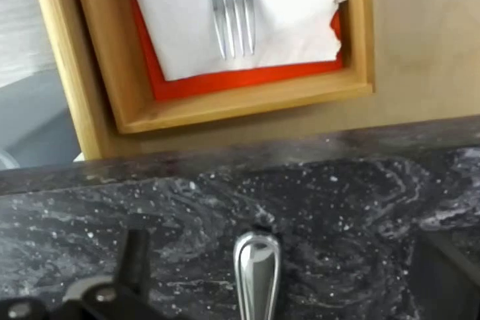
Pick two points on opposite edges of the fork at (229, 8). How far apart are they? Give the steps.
Actual size ~ 2.7 cm
Opposite edges: (212, 11), (255, 5)
Apparent size = sqrt((255 - 212)**2 + (11 - 5)**2) = 43 px
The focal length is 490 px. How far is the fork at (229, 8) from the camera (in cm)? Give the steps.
Distance = focal length * actual size / apparent size = 490 * 2.7 / 43 = 30.8 cm
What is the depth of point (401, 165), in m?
0.19
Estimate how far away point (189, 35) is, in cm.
31.5
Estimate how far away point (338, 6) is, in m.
0.30
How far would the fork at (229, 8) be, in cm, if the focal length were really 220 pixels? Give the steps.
Distance = focal length * actual size / apparent size = 220 * 2.7 / 43 = 13.8 cm
